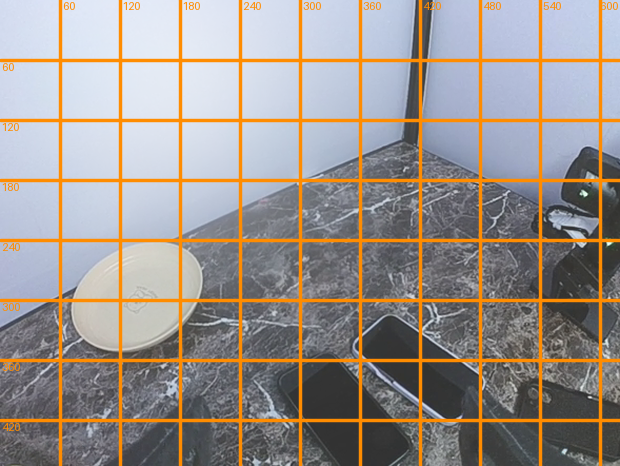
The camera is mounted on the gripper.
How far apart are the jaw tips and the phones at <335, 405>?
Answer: My estimate: 11.1 inches.
